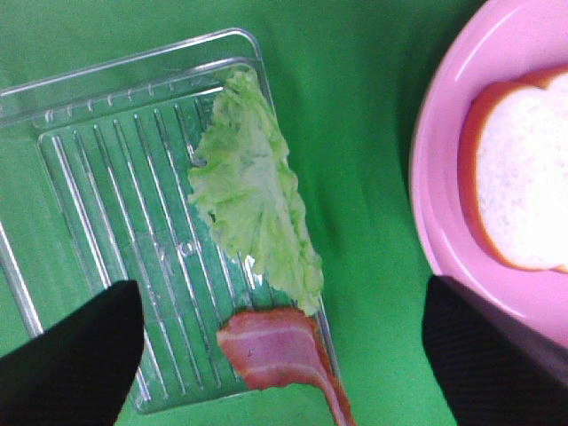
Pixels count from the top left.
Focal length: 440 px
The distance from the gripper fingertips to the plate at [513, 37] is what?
Roughly 0.181 metres
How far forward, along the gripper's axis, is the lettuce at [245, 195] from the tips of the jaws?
Roughly 0.113 metres
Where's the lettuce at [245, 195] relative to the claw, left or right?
Left
